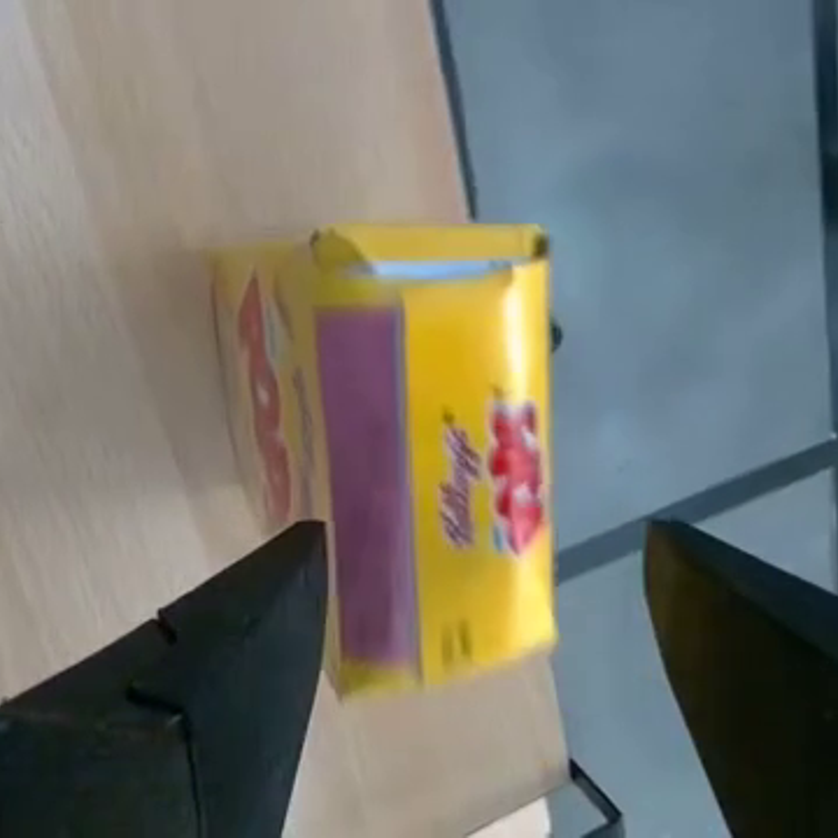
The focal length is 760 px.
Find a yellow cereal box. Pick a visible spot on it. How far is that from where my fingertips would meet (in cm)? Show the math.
Where the fingertips would meet: pixel (498, 549), depth ≈ 10.9 cm
Yellow cereal box: pixel (380, 317), depth ≈ 10.5 cm
Forward = object depth - fingertip depth = 10.5 - 10.9 = -0.4 cm
Right of the fingertips ≈ -1.7 cm
Down from the fingertips ≈ -3.3 cm
Distance = sqrt(forward^2 + right^2 + down^2) = sqrt((-0.4)^2 + (-1.7)^2 + (-3.3)^2) = 3.7 cm
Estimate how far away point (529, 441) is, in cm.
11.5
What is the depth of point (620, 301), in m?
1.428
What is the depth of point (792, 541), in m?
1.756
